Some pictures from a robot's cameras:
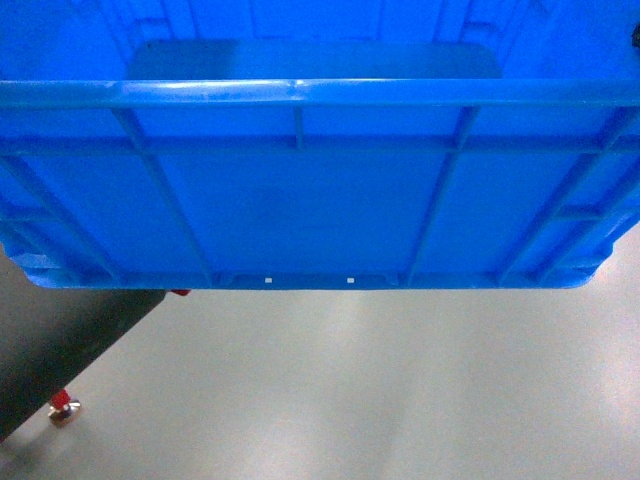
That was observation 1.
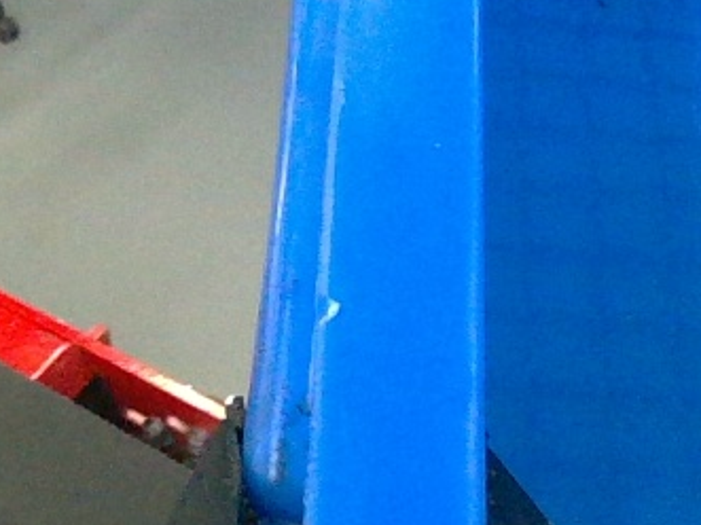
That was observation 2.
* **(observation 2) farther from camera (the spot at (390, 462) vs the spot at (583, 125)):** the spot at (583, 125)
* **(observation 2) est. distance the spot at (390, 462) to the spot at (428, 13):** 4.8 centimetres
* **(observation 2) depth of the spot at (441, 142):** 8.4 centimetres
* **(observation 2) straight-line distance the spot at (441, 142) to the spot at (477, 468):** 3.1 centimetres
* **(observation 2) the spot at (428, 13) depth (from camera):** 9.1 centimetres
